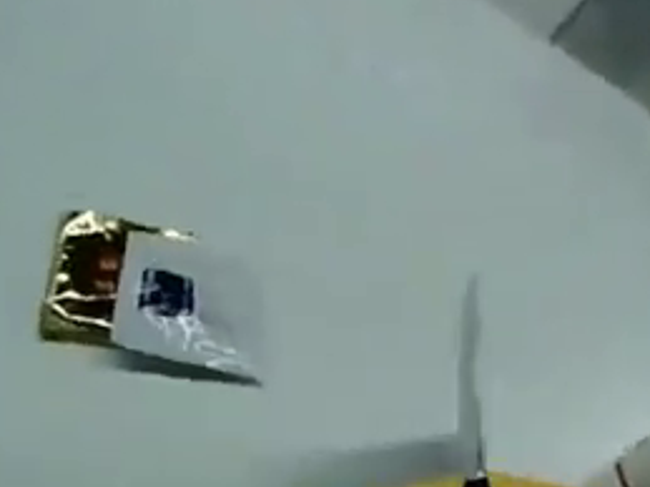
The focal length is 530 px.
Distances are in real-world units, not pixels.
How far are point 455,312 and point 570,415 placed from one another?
9.2 centimetres

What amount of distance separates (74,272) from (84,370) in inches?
1.70

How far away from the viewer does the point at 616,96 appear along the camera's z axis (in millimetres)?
1027

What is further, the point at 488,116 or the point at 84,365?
the point at 488,116

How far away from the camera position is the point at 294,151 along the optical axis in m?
0.327

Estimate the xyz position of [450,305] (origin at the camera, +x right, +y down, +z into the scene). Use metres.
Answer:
(0.070, 0.035, 0.293)

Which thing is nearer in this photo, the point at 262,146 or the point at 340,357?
the point at 340,357

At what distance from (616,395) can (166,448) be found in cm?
27.7

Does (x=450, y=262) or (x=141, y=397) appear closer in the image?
(x=141, y=397)

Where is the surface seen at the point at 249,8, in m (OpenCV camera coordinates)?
(-0.077, -0.207, 0.444)

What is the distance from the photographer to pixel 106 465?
16.0 cm

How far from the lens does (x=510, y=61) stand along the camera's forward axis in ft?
2.426

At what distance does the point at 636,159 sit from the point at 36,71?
2.642ft

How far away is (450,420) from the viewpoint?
0.235 m

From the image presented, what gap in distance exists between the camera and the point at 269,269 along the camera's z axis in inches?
10.01

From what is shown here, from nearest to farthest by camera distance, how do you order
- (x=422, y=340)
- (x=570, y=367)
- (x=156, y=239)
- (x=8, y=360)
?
1. (x=8, y=360)
2. (x=156, y=239)
3. (x=422, y=340)
4. (x=570, y=367)

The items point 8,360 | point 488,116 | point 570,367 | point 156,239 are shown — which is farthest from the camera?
point 488,116

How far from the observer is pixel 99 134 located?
10.31 inches

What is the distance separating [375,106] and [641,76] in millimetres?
2884

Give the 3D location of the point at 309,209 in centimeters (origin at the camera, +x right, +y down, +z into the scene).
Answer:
(-0.9, -1.9, 29.7)

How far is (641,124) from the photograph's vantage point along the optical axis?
3.178ft

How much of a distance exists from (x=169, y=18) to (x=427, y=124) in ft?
0.765

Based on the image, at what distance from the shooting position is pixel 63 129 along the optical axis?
0.827ft
